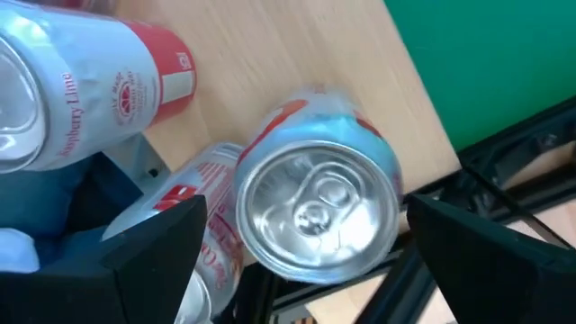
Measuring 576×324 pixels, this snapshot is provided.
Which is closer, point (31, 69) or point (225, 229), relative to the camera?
point (31, 69)

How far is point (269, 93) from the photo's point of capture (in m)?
0.210

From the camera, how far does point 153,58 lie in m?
0.152

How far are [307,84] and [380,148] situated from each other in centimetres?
11.9

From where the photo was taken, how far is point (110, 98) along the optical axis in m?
0.119

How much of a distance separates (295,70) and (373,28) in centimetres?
5.8

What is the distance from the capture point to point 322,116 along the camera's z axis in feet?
0.330

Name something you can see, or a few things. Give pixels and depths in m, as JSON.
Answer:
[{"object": "can", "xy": [317, 209], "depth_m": 0.100}]

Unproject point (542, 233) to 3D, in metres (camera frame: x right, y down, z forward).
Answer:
(0.242, 0.067, 0.274)

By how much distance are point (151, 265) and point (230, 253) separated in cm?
6.5

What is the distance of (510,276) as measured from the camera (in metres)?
0.065

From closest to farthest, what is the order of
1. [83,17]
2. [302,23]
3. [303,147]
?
[303,147] → [83,17] → [302,23]

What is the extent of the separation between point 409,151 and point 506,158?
0.252ft

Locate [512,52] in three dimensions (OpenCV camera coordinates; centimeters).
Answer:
(17.5, -8.6, 22.5)

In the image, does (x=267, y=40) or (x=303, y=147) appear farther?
(x=267, y=40)

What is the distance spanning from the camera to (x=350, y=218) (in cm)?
10.0

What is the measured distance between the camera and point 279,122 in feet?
0.339

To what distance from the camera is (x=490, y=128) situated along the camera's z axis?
24.7 centimetres
